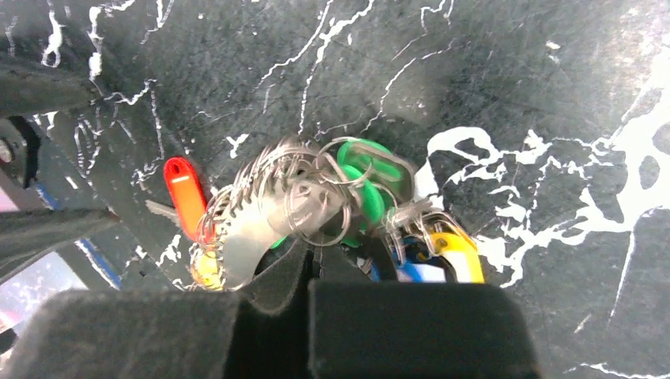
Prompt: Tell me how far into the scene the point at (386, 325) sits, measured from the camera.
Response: From where the picture was taken, the point at (386, 325) is about 3.1 cm away.

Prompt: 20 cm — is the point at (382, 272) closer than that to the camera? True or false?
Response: True.

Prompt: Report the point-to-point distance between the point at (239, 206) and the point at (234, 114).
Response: Measured point to point, the point at (239, 206) and the point at (234, 114) are 4.1 cm apart.

